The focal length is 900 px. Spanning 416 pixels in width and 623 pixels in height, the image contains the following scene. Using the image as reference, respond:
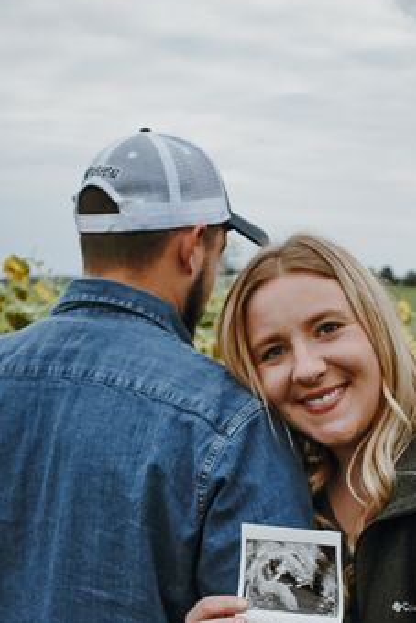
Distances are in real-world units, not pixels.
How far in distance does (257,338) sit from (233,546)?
467 mm

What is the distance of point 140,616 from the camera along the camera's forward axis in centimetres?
158

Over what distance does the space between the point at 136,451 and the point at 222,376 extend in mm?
241

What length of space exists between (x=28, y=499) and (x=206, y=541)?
0.35m

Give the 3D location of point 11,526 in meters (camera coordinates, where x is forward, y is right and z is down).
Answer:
(1.66, -0.37, 0.40)

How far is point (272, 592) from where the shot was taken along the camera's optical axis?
1.50 metres

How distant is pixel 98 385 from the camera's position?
1.65 meters

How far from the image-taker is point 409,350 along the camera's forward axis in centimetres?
182

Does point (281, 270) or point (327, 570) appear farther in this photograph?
point (281, 270)

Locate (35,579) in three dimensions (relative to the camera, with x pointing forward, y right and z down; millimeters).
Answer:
(1636, -321, 499)

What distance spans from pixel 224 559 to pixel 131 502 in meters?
0.19

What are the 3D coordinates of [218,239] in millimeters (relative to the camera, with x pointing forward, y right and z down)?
(1952, 24, -152)

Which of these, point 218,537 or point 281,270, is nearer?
point 218,537

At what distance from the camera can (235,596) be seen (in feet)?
4.98

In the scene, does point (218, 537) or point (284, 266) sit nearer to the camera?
point (218, 537)

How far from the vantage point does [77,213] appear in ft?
6.08

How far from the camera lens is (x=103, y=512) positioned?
1.58 m

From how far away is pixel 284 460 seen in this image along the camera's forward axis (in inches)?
64.9

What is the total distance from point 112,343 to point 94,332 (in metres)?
0.05

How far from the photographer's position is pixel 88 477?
5.22 ft

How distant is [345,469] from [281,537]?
0.36 m
